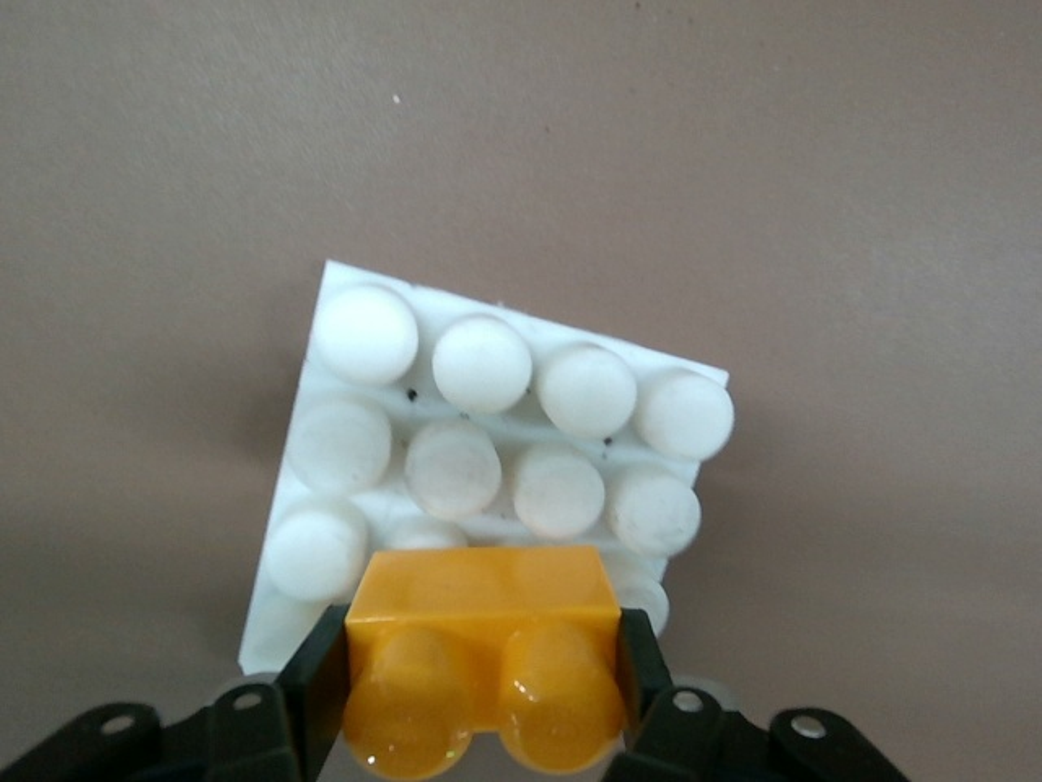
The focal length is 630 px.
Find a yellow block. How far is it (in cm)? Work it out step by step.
Pixel: (468, 639)
Edge pixels: (351, 664), (614, 660)
Apparent size = √((614 − 351)² + (664 − 660)²) = 263 px
Actual size ≈ 6.0 cm
Depth = focal length × actual size ÷ apparent size = 630 × 6.0 ÷ 263 = 14.4 cm
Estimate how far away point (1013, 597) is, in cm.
24.7
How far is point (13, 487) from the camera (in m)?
0.179
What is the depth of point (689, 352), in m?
0.203
